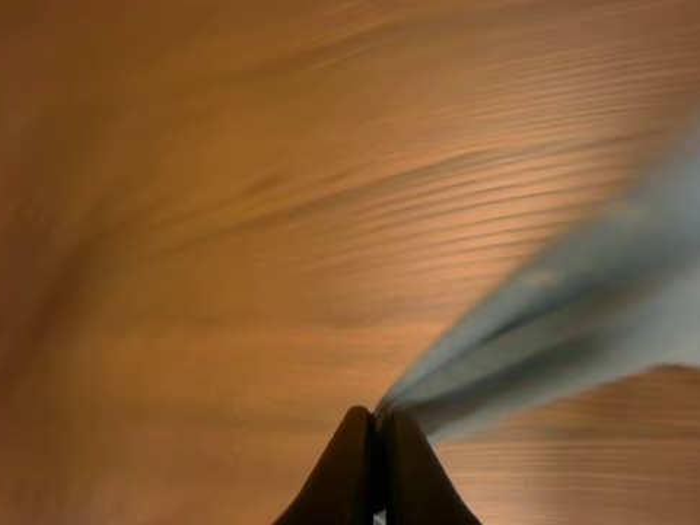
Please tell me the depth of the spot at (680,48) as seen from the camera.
~27.5 centimeters
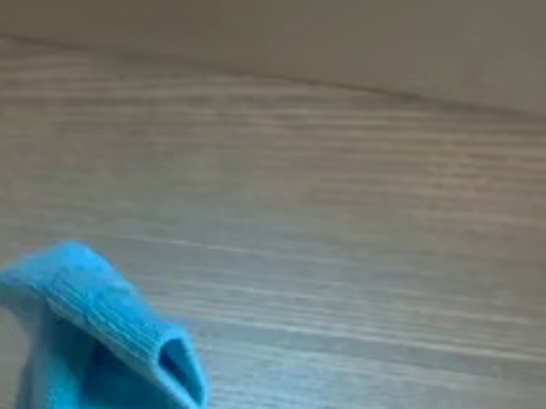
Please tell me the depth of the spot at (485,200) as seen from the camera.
~55.7 centimeters
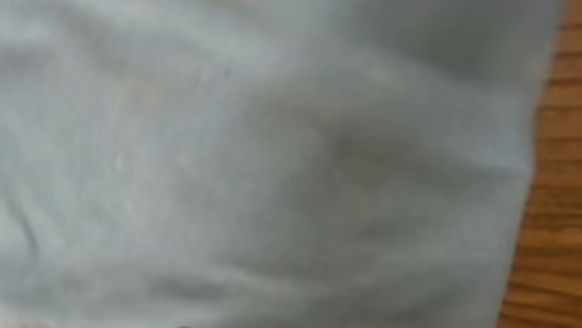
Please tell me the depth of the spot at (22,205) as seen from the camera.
~20.9 centimeters
